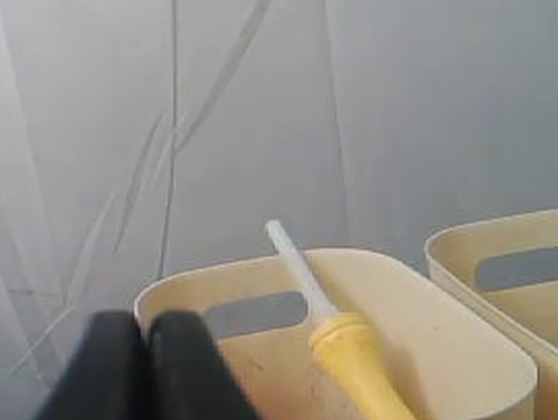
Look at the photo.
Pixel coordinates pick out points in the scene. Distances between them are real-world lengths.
Pixel (236, 185) and pixel (379, 183) sit about 12.6 centimetres from each other.
Pixel (89, 354) and pixel (180, 400) sit about 1.3 centimetres from each other.
Pixel (151, 21) and pixel (455, 85) sit about 27.1 centimetres from each other.
Pixel (151, 21) lies at roughly 81.4 centimetres from the camera.
Along the camera's viewing axis, pixel (455, 85) is 90.1 centimetres out.
The range from the camera to pixel (89, 354) is 10.3 centimetres.
Measured from the camera, pixel (236, 185) is 87.5 centimetres away.
